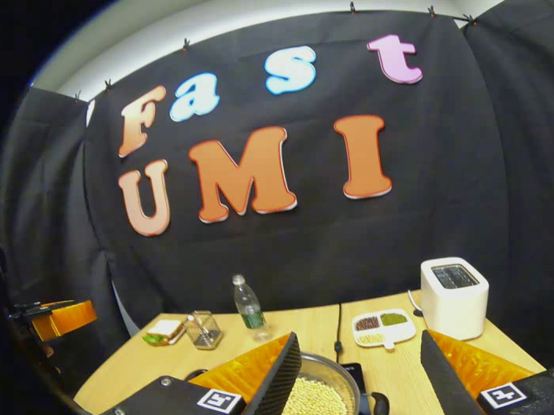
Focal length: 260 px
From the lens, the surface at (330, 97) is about 79 centimeters away.
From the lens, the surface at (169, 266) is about 96 centimeters away.
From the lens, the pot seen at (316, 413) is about 26 centimeters away.
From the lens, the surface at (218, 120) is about 89 centimeters away.
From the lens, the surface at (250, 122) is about 86 centimeters away.
